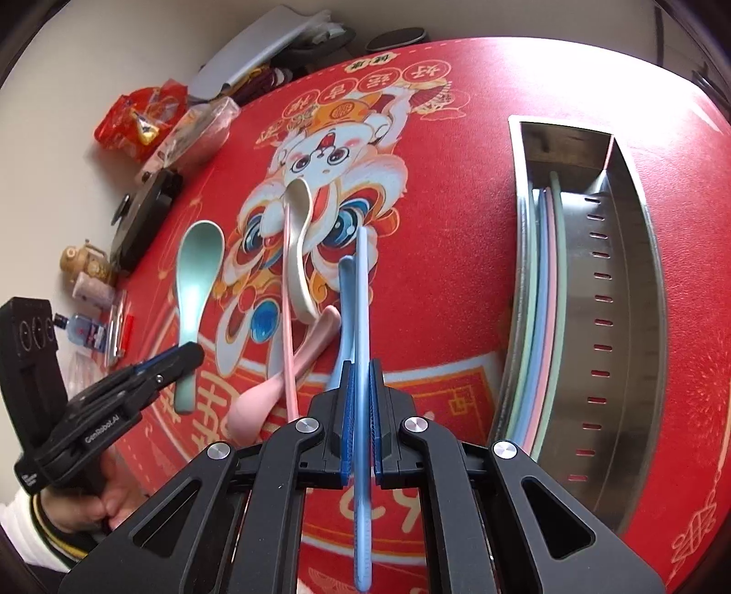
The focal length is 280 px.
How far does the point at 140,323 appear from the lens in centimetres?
37.0

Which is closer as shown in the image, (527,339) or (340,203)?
(527,339)

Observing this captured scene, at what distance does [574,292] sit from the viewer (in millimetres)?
140

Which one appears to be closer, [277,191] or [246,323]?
[246,323]

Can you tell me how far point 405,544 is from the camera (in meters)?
0.130

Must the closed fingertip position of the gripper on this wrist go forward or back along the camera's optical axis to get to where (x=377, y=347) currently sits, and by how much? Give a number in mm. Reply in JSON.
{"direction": "forward", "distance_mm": 58}

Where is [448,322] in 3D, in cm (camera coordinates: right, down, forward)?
(5.6, 1.2, 17.3)

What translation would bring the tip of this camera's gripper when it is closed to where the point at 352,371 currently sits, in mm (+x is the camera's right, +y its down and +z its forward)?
(-4, -9, -16)

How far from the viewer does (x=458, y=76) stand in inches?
10.11

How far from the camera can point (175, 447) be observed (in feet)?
0.795

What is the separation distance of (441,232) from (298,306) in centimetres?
11.9

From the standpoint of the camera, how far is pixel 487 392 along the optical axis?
0.148 m

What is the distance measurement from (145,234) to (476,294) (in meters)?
0.595

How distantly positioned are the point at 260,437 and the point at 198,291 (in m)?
0.125

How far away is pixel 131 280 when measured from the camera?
45.9 centimetres

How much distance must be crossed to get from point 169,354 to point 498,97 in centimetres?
38.5

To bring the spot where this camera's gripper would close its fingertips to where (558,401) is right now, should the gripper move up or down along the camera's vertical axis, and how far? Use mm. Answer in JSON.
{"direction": "down", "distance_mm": 20}

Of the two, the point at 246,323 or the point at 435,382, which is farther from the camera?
the point at 246,323

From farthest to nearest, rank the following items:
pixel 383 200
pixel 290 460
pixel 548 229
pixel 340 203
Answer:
pixel 340 203, pixel 383 200, pixel 548 229, pixel 290 460

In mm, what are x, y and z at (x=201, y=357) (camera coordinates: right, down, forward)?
(-111, 38, 173)

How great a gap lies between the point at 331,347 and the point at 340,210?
0.124 m

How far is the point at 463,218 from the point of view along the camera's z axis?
192 millimetres

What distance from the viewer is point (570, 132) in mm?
137

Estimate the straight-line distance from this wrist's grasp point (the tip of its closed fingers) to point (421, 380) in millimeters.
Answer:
54

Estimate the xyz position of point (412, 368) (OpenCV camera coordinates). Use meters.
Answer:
(0.033, 0.041, 0.173)

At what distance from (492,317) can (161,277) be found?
46.5 centimetres

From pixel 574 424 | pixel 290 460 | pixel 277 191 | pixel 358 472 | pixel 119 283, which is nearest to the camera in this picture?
pixel 290 460
